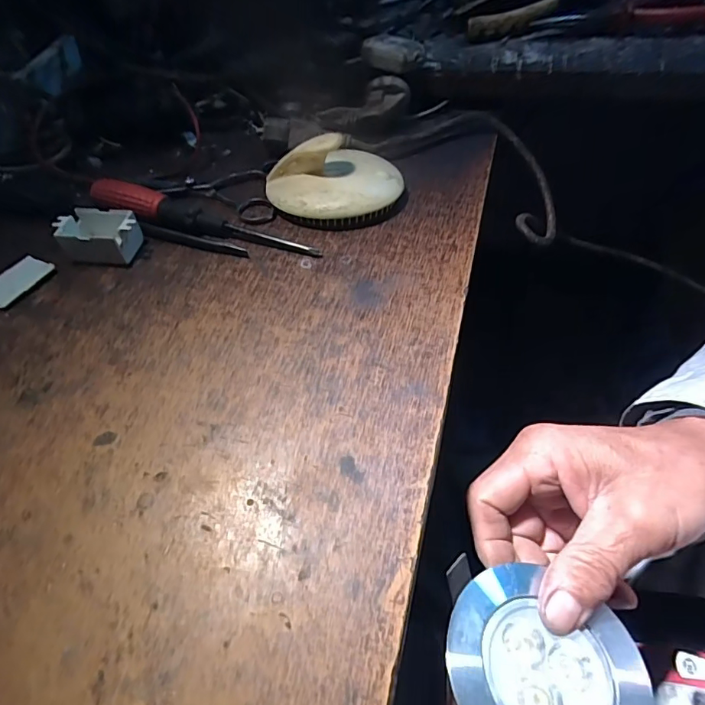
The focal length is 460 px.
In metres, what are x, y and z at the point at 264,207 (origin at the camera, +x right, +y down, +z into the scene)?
(-0.062, -0.102, 0.326)

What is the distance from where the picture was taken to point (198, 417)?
0.736ft

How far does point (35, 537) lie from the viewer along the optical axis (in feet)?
0.634

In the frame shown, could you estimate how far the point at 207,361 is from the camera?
0.246m

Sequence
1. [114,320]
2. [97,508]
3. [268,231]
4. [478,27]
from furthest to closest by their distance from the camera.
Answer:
[478,27], [268,231], [114,320], [97,508]

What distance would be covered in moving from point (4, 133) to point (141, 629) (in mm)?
440

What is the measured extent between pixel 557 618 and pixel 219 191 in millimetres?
329

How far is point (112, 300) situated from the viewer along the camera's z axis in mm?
279

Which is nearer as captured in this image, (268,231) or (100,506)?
(100,506)

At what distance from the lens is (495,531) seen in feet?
0.753

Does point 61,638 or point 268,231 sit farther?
point 268,231

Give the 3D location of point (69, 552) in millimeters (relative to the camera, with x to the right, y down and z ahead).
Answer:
(-116, 82, 189)

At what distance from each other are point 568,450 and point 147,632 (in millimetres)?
196

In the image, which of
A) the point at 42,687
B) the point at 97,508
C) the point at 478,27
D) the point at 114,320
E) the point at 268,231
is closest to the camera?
the point at 42,687

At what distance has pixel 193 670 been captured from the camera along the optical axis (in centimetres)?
16.2

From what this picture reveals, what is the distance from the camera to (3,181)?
36.2 centimetres

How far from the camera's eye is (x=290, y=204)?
0.999 feet

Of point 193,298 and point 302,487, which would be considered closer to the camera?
point 302,487

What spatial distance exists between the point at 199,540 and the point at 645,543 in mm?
188

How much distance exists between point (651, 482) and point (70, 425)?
10.79 inches

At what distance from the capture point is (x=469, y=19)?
0.388 m

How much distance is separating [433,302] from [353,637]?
16.8 centimetres

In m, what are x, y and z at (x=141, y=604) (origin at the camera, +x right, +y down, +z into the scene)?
(-0.080, 0.095, 0.176)
